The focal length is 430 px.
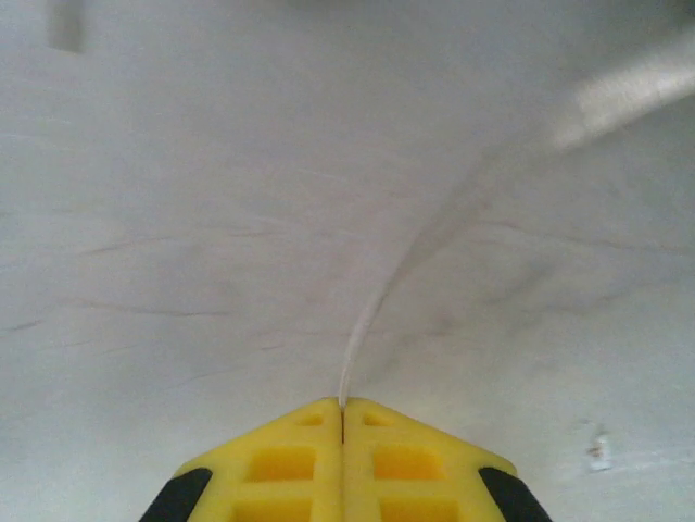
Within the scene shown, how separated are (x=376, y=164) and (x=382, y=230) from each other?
0.018m

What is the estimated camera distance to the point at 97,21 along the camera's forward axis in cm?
13.8

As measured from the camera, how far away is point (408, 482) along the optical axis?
61 millimetres

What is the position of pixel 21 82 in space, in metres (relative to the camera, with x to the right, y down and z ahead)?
(-0.111, -0.062, 0.146)

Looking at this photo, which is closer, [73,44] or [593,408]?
[593,408]

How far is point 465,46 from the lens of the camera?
0.111 metres

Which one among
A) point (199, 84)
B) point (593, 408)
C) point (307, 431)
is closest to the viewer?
point (307, 431)

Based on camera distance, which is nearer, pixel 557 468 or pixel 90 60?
pixel 557 468

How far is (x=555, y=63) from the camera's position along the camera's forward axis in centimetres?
10.6

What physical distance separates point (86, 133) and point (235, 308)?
3.08 inches

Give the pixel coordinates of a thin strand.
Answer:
(364, 321)

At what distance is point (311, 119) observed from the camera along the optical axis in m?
0.122

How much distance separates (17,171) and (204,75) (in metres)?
0.078

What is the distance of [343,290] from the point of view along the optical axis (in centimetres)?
12.0

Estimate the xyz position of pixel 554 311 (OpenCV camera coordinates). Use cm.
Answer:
(5.4, 1.2, 10.8)

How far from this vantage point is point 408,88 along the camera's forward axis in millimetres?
115

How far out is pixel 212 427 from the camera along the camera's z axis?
0.131 m

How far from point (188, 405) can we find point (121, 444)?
1.17 inches
